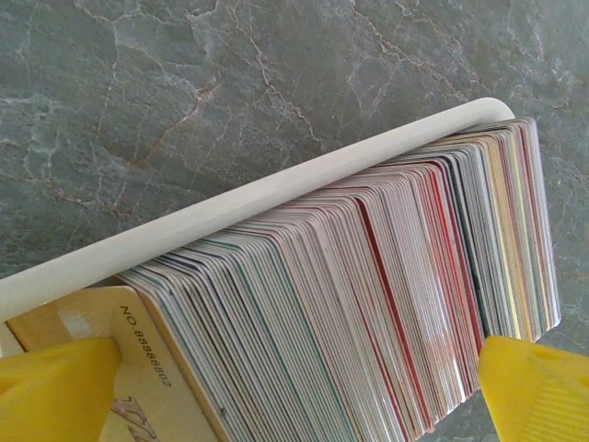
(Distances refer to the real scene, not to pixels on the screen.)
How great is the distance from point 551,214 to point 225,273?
23.3 cm

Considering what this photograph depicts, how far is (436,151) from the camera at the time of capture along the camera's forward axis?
4.52 inches

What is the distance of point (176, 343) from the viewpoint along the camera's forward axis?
7.4cm

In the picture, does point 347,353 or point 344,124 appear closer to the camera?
point 347,353

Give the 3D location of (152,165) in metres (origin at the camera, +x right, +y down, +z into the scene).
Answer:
(-0.049, -0.018, 0.120)

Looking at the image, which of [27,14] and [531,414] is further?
[27,14]

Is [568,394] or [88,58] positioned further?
[88,58]

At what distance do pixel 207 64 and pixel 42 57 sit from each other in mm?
47

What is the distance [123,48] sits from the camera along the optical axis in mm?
111

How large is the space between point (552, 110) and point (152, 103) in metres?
0.222

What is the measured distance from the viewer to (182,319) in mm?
74

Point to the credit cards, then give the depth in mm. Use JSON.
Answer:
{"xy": [368, 305], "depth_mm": 96}

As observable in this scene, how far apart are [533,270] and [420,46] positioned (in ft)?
0.347

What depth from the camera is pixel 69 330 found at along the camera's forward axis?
9.4cm

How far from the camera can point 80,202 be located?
0.112m

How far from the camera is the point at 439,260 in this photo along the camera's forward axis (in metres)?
0.105

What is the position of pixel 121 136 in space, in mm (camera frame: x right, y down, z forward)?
(-56, -26, 114)

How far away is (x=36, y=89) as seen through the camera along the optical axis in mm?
103
